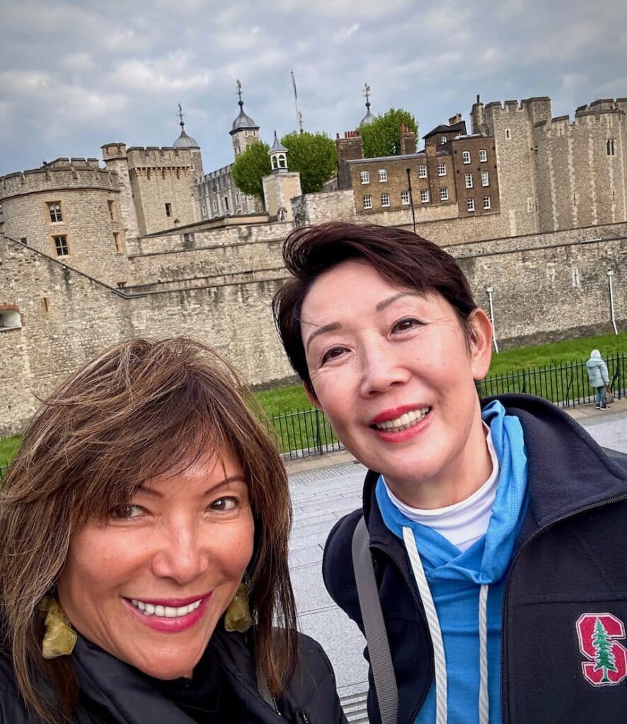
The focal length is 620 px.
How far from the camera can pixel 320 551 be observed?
517 centimetres

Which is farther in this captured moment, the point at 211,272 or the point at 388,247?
the point at 211,272

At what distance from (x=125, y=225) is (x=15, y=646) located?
38.2 m

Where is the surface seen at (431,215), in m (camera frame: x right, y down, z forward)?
(7.33, -9.14, 38.88)

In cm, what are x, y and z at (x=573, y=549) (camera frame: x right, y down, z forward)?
(62, 45, 149)

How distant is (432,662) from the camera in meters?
1.61

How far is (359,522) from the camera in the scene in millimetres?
2012

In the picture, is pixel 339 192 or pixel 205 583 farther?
pixel 339 192

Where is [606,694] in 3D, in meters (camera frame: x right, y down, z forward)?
(0.66, 0.75, 1.40)

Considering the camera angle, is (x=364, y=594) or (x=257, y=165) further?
(x=257, y=165)

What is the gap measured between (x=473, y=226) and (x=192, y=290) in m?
22.8

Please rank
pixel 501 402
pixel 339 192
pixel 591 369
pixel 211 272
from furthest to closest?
1. pixel 339 192
2. pixel 211 272
3. pixel 591 369
4. pixel 501 402

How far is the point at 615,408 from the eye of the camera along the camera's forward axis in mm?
10789

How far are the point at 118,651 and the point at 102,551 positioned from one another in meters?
0.23

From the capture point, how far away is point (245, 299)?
22172 millimetres

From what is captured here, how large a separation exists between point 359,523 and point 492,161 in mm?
43535

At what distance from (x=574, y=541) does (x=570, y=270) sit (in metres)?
25.8

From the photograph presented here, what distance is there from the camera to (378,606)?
1712 millimetres

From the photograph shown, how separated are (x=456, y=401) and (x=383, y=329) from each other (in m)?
0.26

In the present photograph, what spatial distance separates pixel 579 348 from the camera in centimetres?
2247

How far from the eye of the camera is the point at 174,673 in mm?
1355

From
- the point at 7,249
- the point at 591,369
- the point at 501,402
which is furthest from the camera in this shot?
the point at 7,249

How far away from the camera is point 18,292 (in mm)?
19562
